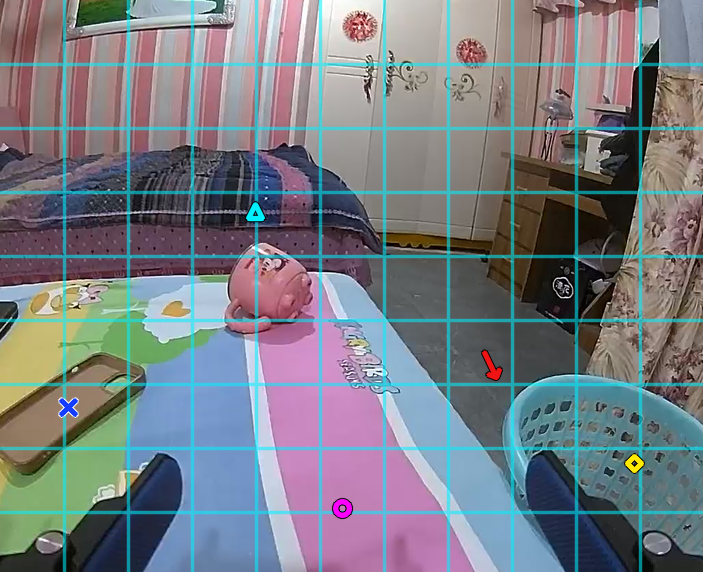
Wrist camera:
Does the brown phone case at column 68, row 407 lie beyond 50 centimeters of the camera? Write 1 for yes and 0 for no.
0
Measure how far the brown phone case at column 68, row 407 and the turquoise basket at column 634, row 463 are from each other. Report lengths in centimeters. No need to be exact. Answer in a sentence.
I get 56 centimeters.
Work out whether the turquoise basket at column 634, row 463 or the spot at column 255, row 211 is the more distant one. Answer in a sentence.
The spot at column 255, row 211, it's more distant.
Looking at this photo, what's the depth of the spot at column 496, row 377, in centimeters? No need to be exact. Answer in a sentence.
Its depth is about 135 centimeters.
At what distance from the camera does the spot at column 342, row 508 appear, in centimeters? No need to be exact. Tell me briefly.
23 centimeters.
